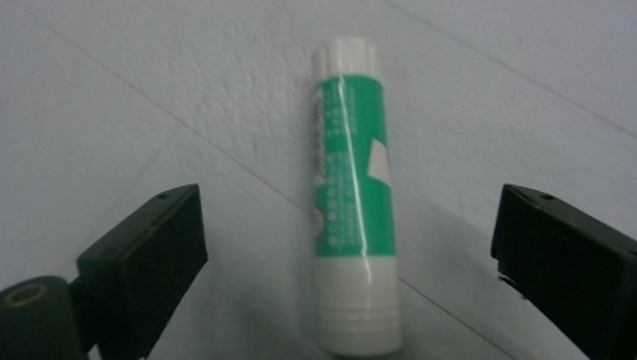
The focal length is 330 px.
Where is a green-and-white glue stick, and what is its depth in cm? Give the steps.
Position in the image: (359, 330)
Endpoints: (316, 198), (390, 194)
Span in pixels = sqrt((390 - 316)**2 + (198 - 194)**2) = 74 px
Real span ~ 2.2 cm
Depth = focal length * real span / span in pixels = 330 * 2.2 / 74 = 9.8 cm
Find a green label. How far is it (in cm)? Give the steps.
Position in the image: (352, 191)
Endpoints: (351, 75), (355, 255)
Span in pixels = sqrt((355 - 351)**2 + (255 - 75)**2) = 180 px
Real span ~ 5.6 cm
Depth = focal length * real span / span in pixels = 330 * 5.6 / 180 = 10.3 cm
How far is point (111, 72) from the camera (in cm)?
14.1
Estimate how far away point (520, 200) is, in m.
0.079
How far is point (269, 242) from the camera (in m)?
0.122
